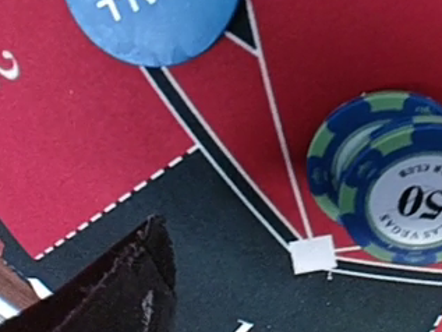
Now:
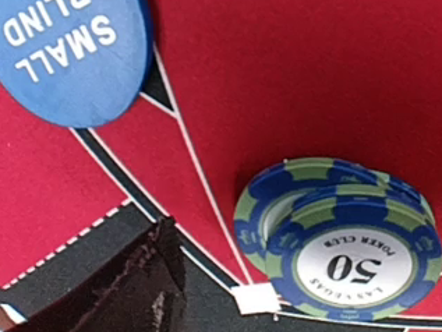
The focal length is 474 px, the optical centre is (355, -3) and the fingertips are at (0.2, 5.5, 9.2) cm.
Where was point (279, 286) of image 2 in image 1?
[350, 224]
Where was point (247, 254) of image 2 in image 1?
[316, 196]
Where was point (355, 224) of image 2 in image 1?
[430, 151]
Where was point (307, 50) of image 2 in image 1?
out of view
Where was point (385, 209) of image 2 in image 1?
out of view
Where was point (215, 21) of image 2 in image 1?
out of view
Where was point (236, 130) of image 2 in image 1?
[315, 67]
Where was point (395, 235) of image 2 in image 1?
out of view
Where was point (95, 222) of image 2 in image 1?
[154, 174]
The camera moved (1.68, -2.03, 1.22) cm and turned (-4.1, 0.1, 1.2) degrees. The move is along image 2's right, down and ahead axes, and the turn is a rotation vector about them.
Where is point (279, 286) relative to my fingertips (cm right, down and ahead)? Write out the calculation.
In image 1: (350, 224)
Lens distortion: too large to triangulate
Depth ≈ 9.4 cm
Right of the camera ≈ -1.7 cm
Down from the camera ≈ 6.6 cm
Offset = (right, down, depth) − fingertips = (-1.7, 6.6, 9.4) − (0.2, 5.5, 9.2) = (-1.9, 1.1, 0.2) cm
Between the fingers? maybe
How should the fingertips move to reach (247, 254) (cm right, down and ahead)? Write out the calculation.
In image 1: (316, 196)
Lens distortion: too large to triangulate
Depth ≈ 9.9 cm
Right of the camera ≈ -2.6 cm
Down from the camera ≈ 6.1 cm
Offset = (right, down, depth) − fingertips = (-2.6, 6.1, 9.9) − (0.2, 5.5, 9.2) = (-2.8, 0.6, 0.7) cm
Between the fingers? maybe
